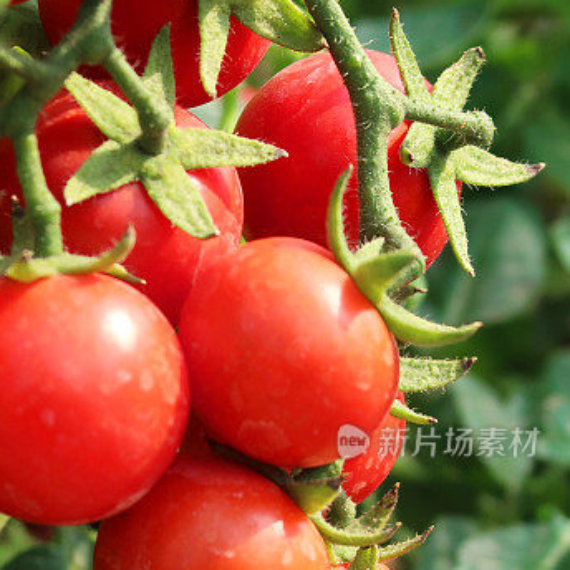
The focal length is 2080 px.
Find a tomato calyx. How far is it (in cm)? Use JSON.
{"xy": [449, 140], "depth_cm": 26.4}
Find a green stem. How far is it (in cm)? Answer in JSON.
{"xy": [357, 83], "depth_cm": 25.3}
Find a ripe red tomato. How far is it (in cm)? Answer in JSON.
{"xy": [60, 398], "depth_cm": 22.8}
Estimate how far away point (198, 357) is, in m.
0.241
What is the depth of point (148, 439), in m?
0.232
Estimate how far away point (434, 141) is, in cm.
26.5
